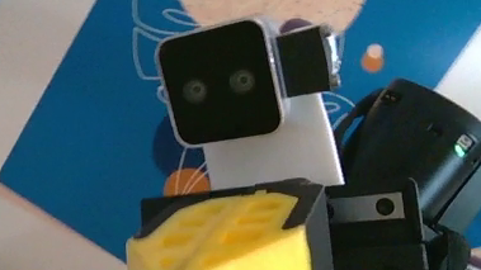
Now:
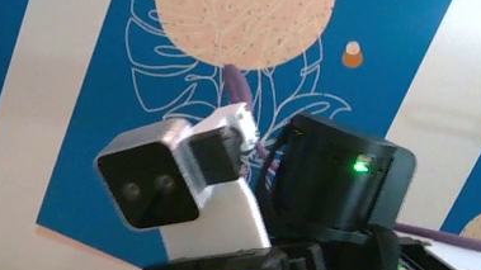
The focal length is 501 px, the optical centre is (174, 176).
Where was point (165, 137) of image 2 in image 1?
[257, 19]
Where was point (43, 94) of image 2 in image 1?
[30, 38]
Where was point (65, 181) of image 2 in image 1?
[36, 140]
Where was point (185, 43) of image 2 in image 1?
[198, 12]
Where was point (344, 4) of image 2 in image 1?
[374, 4]
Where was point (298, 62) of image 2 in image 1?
hidden
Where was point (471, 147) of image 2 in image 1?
hidden
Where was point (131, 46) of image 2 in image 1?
[138, 3]
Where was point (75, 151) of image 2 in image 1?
[54, 108]
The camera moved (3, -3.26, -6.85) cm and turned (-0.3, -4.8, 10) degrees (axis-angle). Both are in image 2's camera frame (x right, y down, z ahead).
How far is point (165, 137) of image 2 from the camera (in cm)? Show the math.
In image 1: (257, 19)
Lens distortion: small
Without the rotation = (257, 19) rotated by (0.3, 4.8, -10) degrees = (271, -2)
Disparity in y = -2 - 137 = -139 px
Pixels from centre = -2 - 176 = -178 px
Depth = (focal length * move down - pixels from centre * move ahead) / disparity = (501 * (-3.26) - (-178) * (-6.85)) / (-139) = (-1633.26 - 1219.3) / (-139) = -2852.56 / (-139) = 20.5 cm
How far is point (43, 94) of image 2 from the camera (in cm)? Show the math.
In image 1: (30, 38)
Lens distortion: small
Without the rotation = (30, 38) rotated by (0.3, 4.8, -10) degrees = (53, 61)
Disparity in y = 61 - 94 = -33 px
Pixels from centre = 61 - 176 = -115 px
Depth = (focal length * move down - pixels from centre * move ahead) / disparity = (501 * (-3.26) - (-115) * (-6.85)) / (-33) = (-1633.26 - 787.75) / (-33) = -2421.01 / (-33) = 73.4 cm
